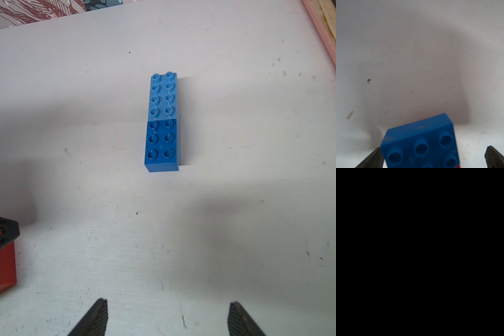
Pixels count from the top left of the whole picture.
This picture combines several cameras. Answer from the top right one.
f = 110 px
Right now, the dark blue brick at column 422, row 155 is 0.028 m from the gripper tips.
